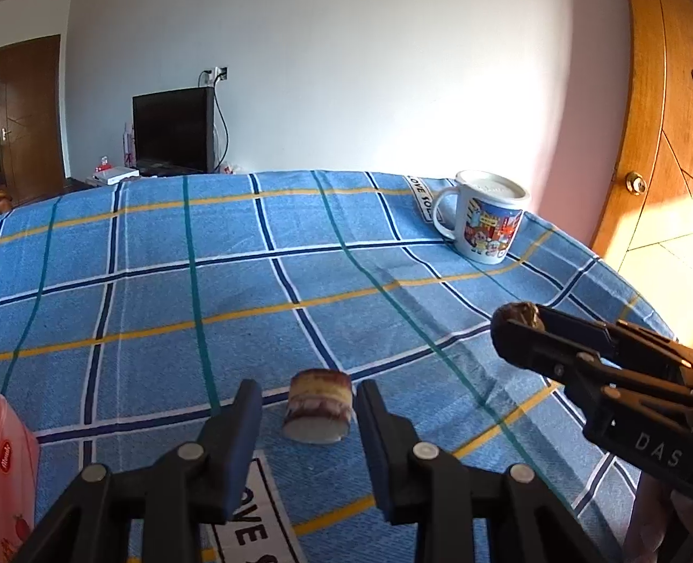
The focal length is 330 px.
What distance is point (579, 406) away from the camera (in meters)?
0.093

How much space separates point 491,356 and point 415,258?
0.159 meters

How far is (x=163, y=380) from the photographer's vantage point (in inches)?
6.67

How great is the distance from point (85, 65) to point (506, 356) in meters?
3.818

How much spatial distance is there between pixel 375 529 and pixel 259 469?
64 mm

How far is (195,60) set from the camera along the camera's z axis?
4.438 ft

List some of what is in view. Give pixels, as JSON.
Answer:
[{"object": "pink tin", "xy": [2, 481]}]

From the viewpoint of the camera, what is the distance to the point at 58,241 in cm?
23.1

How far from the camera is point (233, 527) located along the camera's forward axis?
0.109 m

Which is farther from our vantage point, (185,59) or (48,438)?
(185,59)

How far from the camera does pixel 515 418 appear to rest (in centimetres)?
18.1

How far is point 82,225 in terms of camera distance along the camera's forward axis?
250mm

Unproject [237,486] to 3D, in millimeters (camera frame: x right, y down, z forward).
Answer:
(-26, 51, 67)

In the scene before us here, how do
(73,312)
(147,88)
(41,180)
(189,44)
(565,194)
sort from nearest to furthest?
1. (73,312)
2. (565,194)
3. (189,44)
4. (147,88)
5. (41,180)

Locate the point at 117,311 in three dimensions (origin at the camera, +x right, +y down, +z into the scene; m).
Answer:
(-0.177, 0.021, 0.210)

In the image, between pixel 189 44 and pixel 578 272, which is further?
pixel 189 44

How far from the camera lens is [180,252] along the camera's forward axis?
0.909 ft

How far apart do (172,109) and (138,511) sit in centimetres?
179.3
